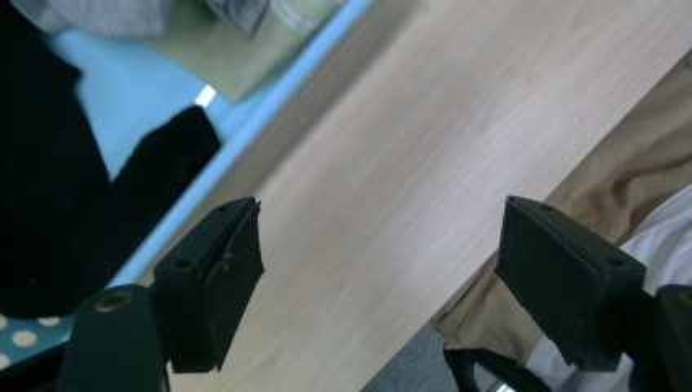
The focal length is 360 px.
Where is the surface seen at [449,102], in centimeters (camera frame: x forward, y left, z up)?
(22.7, -6.6, 6.0)

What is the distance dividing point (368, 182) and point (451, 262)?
0.09 m

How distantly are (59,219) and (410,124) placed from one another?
0.22 m

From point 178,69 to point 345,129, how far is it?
0.10m

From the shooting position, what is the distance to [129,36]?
0.19 metres

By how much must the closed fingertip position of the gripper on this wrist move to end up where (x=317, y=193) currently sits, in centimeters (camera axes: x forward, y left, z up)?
(11.7, 2.8, 0.9)

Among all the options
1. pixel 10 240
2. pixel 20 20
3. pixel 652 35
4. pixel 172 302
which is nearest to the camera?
pixel 172 302

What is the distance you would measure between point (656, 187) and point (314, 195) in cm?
32.0

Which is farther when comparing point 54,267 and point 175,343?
point 54,267

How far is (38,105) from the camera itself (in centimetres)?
19.1

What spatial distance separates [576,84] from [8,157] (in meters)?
0.35

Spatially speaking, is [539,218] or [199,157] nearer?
[539,218]

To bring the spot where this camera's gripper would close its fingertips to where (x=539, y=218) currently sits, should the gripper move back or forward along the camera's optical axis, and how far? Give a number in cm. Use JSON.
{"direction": "back", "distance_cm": 3.0}

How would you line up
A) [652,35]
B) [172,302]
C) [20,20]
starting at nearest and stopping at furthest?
1. [172,302]
2. [20,20]
3. [652,35]

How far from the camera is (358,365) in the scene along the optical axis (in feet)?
0.87

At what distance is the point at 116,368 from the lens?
0.05 metres

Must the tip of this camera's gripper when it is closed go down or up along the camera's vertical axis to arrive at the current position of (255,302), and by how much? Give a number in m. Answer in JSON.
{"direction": "down", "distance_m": 0.066}

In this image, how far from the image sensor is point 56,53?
19.1 cm

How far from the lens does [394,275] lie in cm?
25.1

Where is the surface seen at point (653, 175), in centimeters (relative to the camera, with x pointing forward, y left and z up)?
(32.7, -28.6, 1.9)

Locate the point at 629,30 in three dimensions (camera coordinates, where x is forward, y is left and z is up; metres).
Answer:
(0.229, -0.184, 0.108)

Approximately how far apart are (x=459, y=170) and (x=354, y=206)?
7.5 cm

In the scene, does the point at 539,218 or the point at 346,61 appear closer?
the point at 539,218

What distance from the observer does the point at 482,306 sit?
0.34 metres

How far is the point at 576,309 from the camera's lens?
0.07 meters

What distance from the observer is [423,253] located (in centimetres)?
25.0

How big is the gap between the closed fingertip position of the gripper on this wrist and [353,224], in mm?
126
